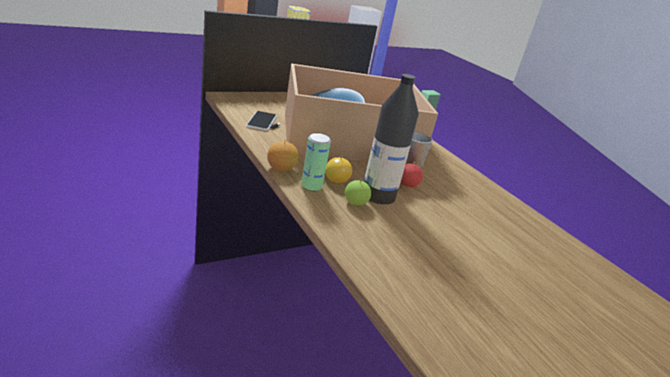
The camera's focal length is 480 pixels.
the bottle located at (392, 142) camera range: 3.6 ft
the phone located at (261, 120) camera range: 4.9 ft
the can located at (315, 161) camera range: 3.7 ft
the spot at pixel (421, 161) camera range: 4.3 ft
the spot at pixel (292, 139) camera range: 4.3 ft
the spot at pixel (145, 305) camera range: 5.8 ft
farther item, the spot at pixel (218, 250) vs the spot at pixel (570, 297): the spot at pixel (218, 250)
viewer distance to the spot at pixel (428, 247): 3.4 ft
